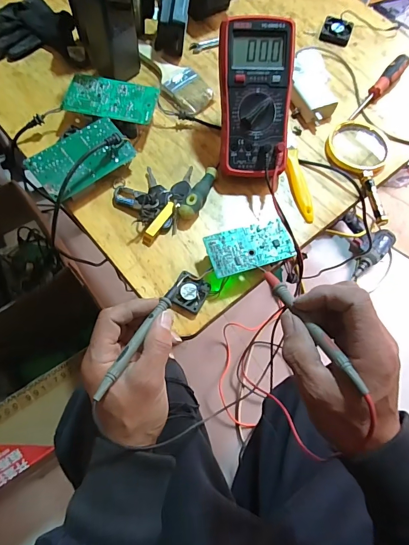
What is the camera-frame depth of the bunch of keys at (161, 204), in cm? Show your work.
Edges: (136, 220), (216, 171)
Actual span across the view ≈ 12.3 cm
Apparent span = √((216 - 136)² + (220 - 171)²) = 94 px
Focal length ≈ 360 px
Depth = focal length × actual span / apparent span = 360 × 12.3 / 94 = 47.1 cm
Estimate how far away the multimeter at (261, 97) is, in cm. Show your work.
Edges: (256, 16), (256, 178)
Actual span across the view ≈ 20.3 cm
Apparent span = 178 - 16 = 162 px
Depth = focal length × actual span / apparent span = 360 × 20.3 / 162 = 45.1 cm
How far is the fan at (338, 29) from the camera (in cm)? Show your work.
Edges: (322, 27), (350, 35)
Actual span across the view ≈ 5.2 cm
Apparent span = √((350 - 322)² + (35 - 27)²) = 29 px
Depth = focal length × actual span / apparent span = 360 × 5.2 / 29 = 64.6 cm
